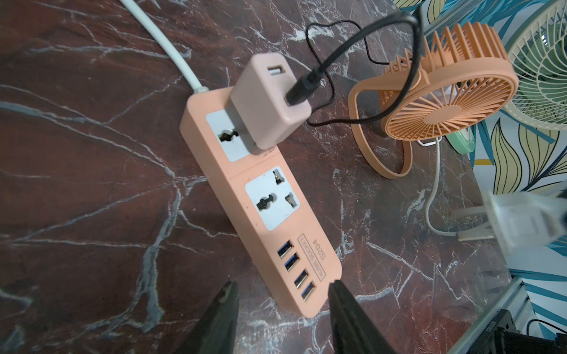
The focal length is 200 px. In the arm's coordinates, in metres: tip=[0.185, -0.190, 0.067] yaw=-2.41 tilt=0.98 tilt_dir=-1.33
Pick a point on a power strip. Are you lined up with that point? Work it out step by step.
Power strip: at (257, 189)
Going straight down, the gripper lands at: (235, 277)
Error right in the image ≈ -0.001 m
Error up in the image ≈ 0.052 m
Image right, in the arm's axes = (cos(yaw), sin(yaw)) = (cos(-2.41), sin(-2.41)) = (-0.744, -0.668)
Image up, in the arm's axes = (-sin(yaw), cos(yaw)) = (0.668, -0.744)
Move = error right × image right + error up × image up = -0.001 × (-0.744, -0.668) + 0.052 × (0.668, -0.744) = (0.035, -0.038) m
Target = tip + move = (0.185, -0.190) + (0.035, -0.038) = (0.220, -0.228) m
Distance to move = √(0.035² + (-0.038)²) = 0.052 m
Lined up (within 0.02 m)? 0.052 ≥ 0.02, so no
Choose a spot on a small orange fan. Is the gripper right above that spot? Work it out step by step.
Small orange fan: at (465, 84)
Going straight down, the gripper lands at: (235, 277)
Error right in the image ≈ 0.182 m
Error up in the image ≈ 0.164 m
Image right, in the arm's axes = (cos(yaw), sin(yaw)) = (cos(-2.41), sin(-2.41)) = (-0.744, -0.668)
Image up, in the arm's axes = (-sin(yaw), cos(yaw)) = (0.668, -0.744)
Move = error right × image right + error up × image up = 0.182 × (-0.744, -0.668) + 0.164 × (0.668, -0.744) = (-0.026, -0.244) m
Target = tip + move = (0.185, -0.190) + (-0.026, -0.244) = (0.159, -0.434) m
Distance to move = √((-0.026)² + (-0.244)²) = 0.245 m
Lined up (within 0.02 m)? 0.245 ≥ 0.02, so no
